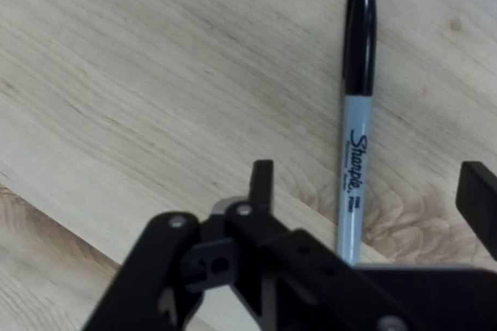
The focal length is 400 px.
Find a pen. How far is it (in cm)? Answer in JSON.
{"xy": [355, 158], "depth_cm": 18.0}
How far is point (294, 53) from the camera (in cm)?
18.9
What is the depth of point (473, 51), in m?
0.179
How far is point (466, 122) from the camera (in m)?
0.183
